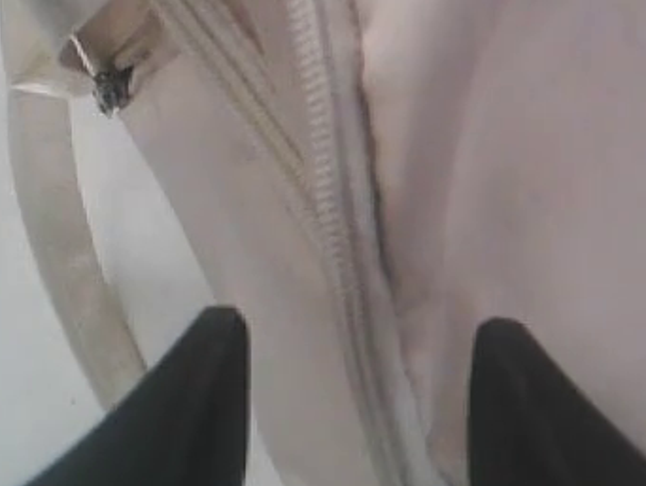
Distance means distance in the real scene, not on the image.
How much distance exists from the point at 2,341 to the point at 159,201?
70 mm

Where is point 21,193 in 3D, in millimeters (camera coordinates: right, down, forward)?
(-100, -17, 316)

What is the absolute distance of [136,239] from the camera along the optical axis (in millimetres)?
313

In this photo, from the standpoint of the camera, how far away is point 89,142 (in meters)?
0.313

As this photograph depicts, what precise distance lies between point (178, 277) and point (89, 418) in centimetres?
5.5

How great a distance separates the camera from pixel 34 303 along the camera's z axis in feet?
1.048

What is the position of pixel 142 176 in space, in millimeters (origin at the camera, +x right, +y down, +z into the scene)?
(-60, -22, 312)

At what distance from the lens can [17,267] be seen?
31.9 centimetres

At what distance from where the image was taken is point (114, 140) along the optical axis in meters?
0.312

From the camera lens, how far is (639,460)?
3.36 inches

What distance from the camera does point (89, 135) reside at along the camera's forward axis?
1.026 feet

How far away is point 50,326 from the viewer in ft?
1.048

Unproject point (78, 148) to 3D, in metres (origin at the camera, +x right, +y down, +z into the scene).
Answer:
(-0.082, -0.032, 0.314)

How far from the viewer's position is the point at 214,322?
0.112 metres
